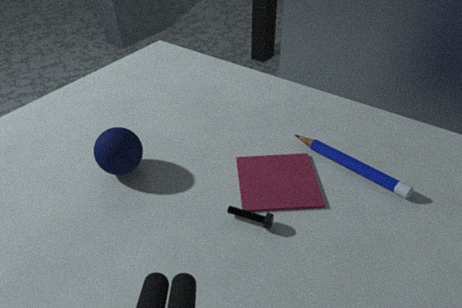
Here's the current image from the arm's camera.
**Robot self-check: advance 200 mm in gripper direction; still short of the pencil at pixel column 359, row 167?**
no

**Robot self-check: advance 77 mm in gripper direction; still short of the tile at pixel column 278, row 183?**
yes

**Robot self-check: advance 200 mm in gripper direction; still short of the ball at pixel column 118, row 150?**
no

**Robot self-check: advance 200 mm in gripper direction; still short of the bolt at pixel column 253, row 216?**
no

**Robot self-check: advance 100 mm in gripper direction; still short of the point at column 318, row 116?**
yes

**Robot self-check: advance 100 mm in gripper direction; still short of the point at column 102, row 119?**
yes

